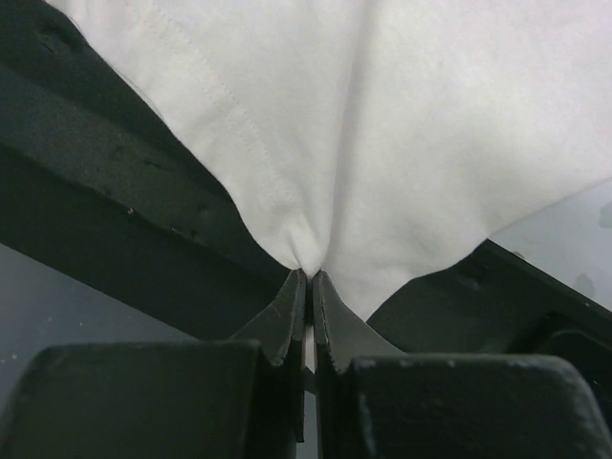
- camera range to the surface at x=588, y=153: 12.9 centimetres
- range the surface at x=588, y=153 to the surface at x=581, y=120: 1.2 centimetres
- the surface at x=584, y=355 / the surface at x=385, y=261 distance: 10.0 centimetres
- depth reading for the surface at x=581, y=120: 12.6 centimetres
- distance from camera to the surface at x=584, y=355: 16.3 centimetres
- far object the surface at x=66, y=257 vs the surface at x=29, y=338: The surface at x=29, y=338
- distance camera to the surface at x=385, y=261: 15.2 centimetres
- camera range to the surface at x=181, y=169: 14.6 centimetres
